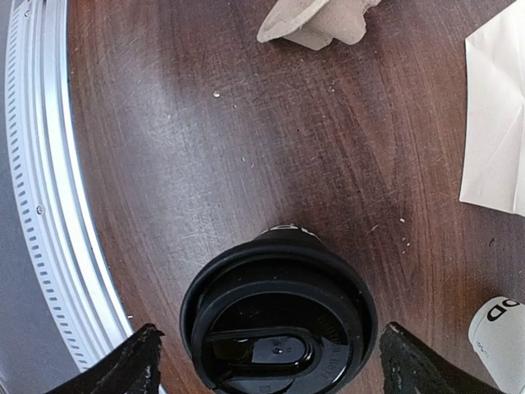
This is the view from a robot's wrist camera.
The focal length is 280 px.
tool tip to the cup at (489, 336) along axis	4.3 cm
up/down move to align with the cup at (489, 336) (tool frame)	Down by 9.7 cm
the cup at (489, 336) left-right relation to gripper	Right
